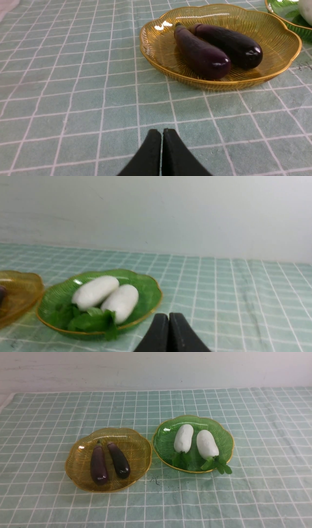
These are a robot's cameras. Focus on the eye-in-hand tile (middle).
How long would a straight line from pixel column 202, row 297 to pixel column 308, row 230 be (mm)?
386 mm
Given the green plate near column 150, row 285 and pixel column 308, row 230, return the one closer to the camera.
The nearer one is the green plate near column 150, row 285.
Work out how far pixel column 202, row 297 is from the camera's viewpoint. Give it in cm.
It's roughly 56.2 cm from the lens.
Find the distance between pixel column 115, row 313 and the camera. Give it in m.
Looks like 0.423 m.
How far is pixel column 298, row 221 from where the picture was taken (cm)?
68.2 cm or so.
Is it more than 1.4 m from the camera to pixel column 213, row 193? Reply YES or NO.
NO
